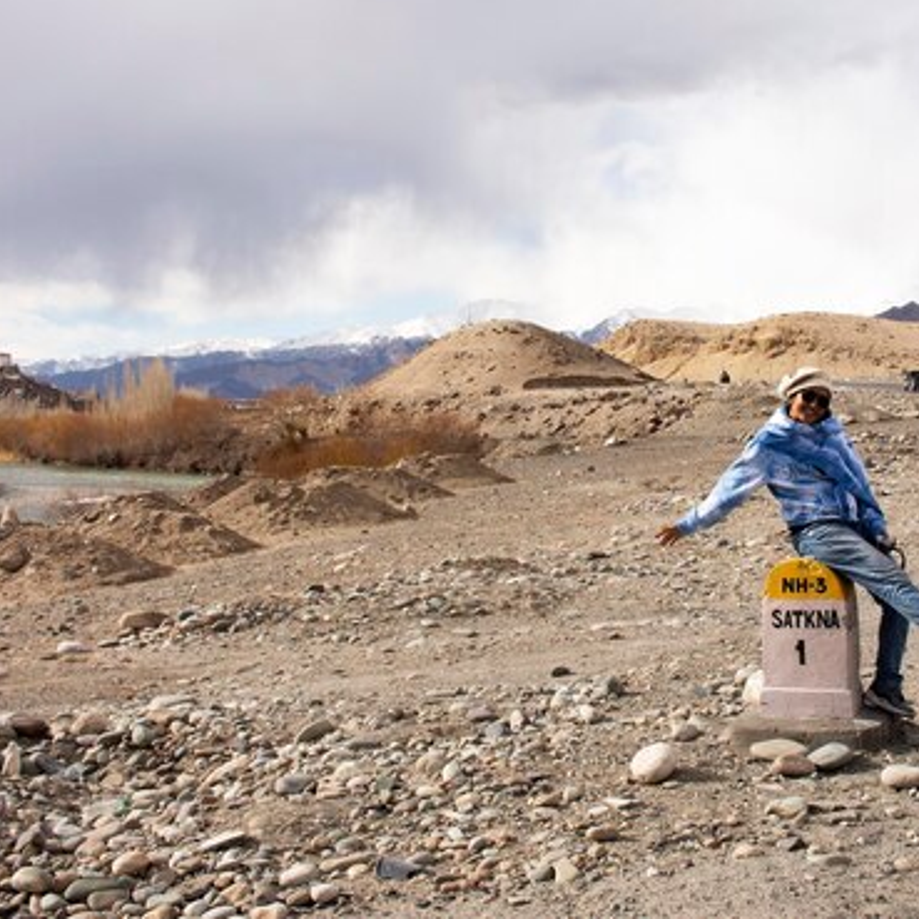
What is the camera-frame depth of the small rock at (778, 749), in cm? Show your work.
Edges: (749, 755), (805, 745)
True size parallel to the image plane ≈ 26.2 cm
Size in the image = √((805 - 749)² + (755 - 745)²) = 57 px
Focal length ≈ 1420 px
Distance = focal length · true size / size in the image = 1420 · 26.2 / 57 = 652.7 cm
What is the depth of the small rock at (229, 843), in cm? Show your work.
Edges: (196, 850), (251, 835)
True size parallel to the image plane ≈ 24.2 cm
Size in the image = √((251 - 196)² + (850 - 835)²) = 57 px
Distance = focal length · true size / size in the image = 1420 · 24.2 / 57 = 602.9 cm
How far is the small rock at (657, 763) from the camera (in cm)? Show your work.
Edges: (628, 763), (680, 762)
True size parallel to the image plane ≈ 23.6 cm
Size in the image = √((680 - 628)² + (763 - 762)²) = 52 px
Distance = focal length · true size / size in the image = 1420 · 23.6 / 52 = 644.5 cm
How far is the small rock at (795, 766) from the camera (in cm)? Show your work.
Edges: (770, 767), (815, 767)
True size parallel to the image plane ≈ 20.3 cm
Size in the image = 815 - 770 = 45 px
Distance = focal length · true size / size in the image = 1420 · 20.3 / 45 = 640.6 cm
